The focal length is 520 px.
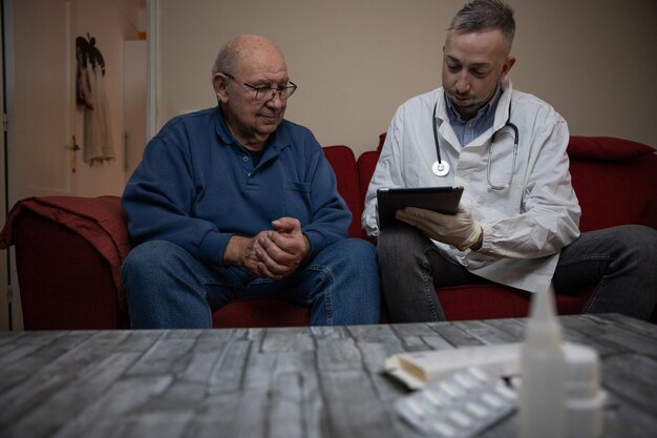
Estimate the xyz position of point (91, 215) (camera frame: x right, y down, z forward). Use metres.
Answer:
(-0.63, -0.01, 1.38)

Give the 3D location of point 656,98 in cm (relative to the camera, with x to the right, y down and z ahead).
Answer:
(158, -58, 252)

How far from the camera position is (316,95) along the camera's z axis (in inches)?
94.6

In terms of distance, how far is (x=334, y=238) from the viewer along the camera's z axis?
1542mm

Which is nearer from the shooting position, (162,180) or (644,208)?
(162,180)

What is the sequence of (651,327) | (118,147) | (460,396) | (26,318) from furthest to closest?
(118,147) → (26,318) → (651,327) → (460,396)

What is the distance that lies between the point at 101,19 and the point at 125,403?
15.1 feet

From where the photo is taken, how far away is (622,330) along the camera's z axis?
35.5 inches

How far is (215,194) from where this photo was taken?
5.11 feet

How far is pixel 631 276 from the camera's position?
1.42 meters

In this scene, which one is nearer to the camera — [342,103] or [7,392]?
[7,392]

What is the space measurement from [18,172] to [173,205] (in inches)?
66.0

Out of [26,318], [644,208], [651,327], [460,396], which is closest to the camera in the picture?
[460,396]

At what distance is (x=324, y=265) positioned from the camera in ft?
4.75

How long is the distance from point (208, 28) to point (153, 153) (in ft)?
3.46

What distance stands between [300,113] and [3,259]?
1.67 meters

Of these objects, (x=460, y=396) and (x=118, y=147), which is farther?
(x=118, y=147)

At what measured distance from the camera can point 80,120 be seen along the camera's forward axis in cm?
389

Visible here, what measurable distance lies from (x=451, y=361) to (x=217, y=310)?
914 millimetres

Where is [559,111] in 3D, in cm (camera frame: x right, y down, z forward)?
(110, -51, 249)

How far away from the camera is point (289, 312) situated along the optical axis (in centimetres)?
144

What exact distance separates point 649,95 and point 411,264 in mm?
1854

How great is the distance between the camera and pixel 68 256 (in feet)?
4.43
